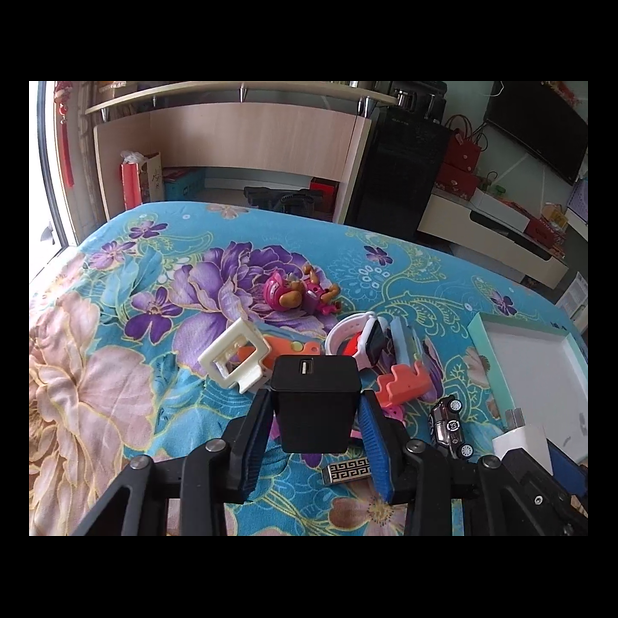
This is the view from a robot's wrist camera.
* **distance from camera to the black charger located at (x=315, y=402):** 5 inches
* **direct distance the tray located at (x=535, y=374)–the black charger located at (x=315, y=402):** 14 inches
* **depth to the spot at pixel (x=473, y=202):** 48 inches
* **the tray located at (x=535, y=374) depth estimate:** 10 inches
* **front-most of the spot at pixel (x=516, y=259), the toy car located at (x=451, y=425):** the toy car located at (x=451, y=425)
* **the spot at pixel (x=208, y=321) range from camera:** 10 inches
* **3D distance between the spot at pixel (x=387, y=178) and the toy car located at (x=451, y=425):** 47 inches
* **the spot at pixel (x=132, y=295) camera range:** 10 inches
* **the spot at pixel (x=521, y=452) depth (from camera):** 4 inches
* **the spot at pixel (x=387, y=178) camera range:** 44 inches
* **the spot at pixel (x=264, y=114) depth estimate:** 42 inches
